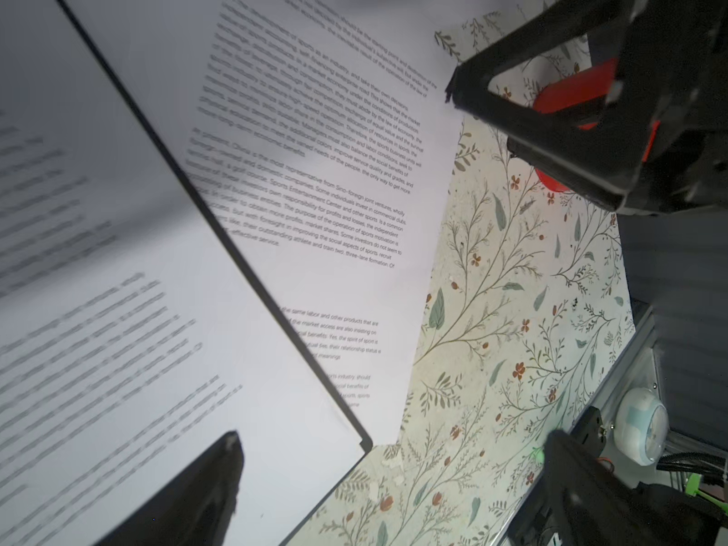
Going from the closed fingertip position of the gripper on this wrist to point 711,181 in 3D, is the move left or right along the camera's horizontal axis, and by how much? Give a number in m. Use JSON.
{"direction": "right", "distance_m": 0.100}

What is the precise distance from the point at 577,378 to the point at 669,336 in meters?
0.257

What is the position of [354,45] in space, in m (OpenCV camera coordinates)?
(-0.005, -0.143, 0.208)

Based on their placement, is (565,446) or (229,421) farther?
(229,421)

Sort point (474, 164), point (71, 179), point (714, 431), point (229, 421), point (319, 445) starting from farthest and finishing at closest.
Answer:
point (714, 431) > point (474, 164) > point (319, 445) > point (229, 421) > point (71, 179)

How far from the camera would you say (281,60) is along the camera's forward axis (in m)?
0.188

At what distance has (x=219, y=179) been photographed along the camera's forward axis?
17.9 cm

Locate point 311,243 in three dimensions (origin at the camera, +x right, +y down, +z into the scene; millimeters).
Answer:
(-33, -18, 205)

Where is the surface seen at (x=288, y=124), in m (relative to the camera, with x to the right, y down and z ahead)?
(-0.045, -0.085, 0.193)

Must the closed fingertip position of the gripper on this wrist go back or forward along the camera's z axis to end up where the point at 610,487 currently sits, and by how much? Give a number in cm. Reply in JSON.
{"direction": "back", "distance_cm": 2.9}

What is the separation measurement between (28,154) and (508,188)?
319 millimetres

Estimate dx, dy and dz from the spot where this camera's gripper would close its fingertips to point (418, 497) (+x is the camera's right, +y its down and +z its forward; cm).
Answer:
(4.0, 13.3, 17.2)

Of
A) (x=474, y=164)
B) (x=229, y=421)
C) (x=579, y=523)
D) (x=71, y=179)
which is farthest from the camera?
(x=474, y=164)

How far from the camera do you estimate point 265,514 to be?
0.673ft

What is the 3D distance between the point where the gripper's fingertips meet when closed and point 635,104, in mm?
120

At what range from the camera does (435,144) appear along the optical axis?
0.799 feet

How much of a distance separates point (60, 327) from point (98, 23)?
0.132m

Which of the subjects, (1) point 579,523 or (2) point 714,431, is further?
(2) point 714,431

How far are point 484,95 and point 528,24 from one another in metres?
0.025

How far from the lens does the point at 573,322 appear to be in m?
0.359

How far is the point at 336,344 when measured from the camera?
218 millimetres

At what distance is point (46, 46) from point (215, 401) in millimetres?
174

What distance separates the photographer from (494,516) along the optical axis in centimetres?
31.7

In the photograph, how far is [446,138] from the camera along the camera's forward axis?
24.9cm

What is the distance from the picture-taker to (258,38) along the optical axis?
182mm

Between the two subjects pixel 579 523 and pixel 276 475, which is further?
pixel 276 475

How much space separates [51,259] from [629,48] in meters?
0.236
